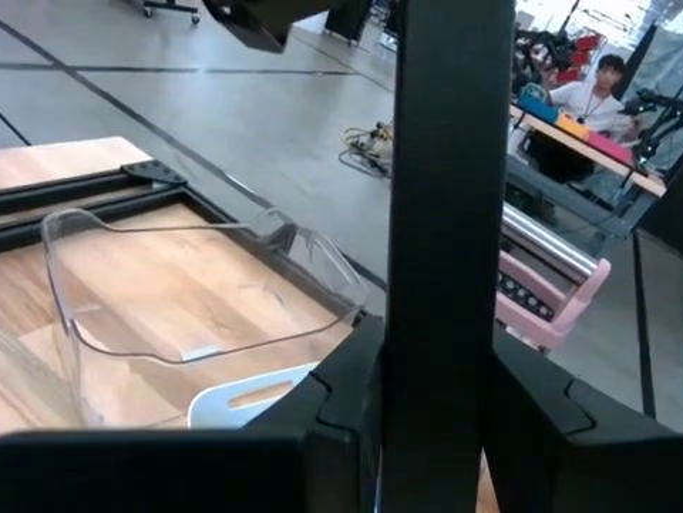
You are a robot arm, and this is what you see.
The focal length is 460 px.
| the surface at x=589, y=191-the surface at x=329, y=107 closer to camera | The surface at x=589, y=191. |
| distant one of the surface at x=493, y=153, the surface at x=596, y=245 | The surface at x=596, y=245. |
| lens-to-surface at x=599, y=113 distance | 2.93 m. |
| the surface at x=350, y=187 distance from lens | 3.08 m. |
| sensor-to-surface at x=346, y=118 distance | 4.18 m. |
